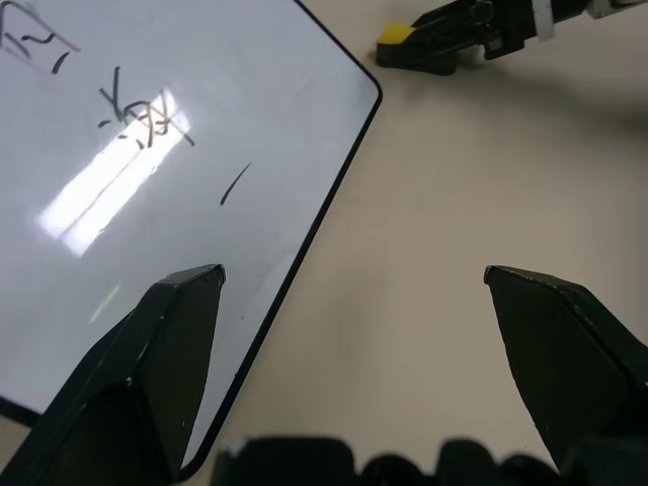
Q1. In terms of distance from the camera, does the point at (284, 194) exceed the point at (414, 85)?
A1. Nope.

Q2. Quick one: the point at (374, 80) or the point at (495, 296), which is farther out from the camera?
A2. The point at (374, 80).

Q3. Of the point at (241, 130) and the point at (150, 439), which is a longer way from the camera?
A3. The point at (241, 130).

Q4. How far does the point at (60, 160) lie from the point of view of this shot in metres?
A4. 0.151 m.

